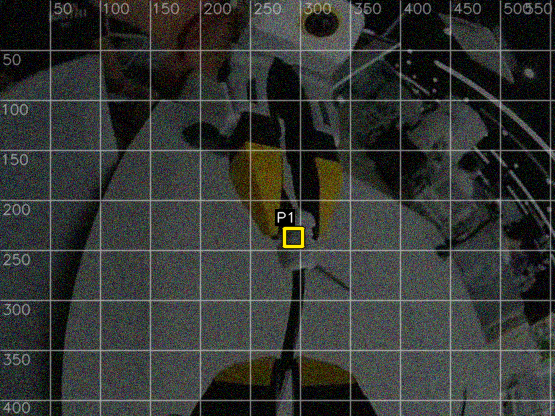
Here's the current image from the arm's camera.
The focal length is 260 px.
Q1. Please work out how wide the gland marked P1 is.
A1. 1.8 cm.

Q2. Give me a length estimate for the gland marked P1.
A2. 3.1 cm.

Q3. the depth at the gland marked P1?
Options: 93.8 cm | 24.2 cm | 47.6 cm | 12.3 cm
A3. 12.3 cm

